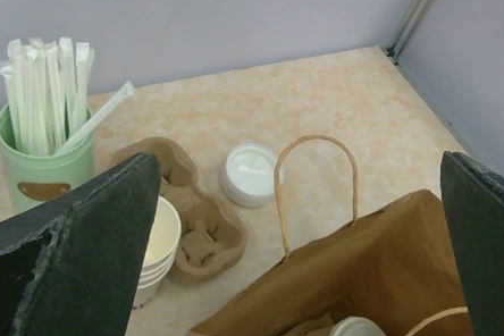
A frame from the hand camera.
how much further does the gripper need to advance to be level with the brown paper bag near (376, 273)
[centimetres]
12.9 centimetres from the fingertips.
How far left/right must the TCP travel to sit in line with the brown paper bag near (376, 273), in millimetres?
My estimate is 88 millimetres right.
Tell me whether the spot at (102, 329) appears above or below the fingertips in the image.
The spot at (102, 329) appears below the fingertips in the image.
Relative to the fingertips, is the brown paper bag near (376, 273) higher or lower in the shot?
The brown paper bag near (376, 273) is lower in the shot.
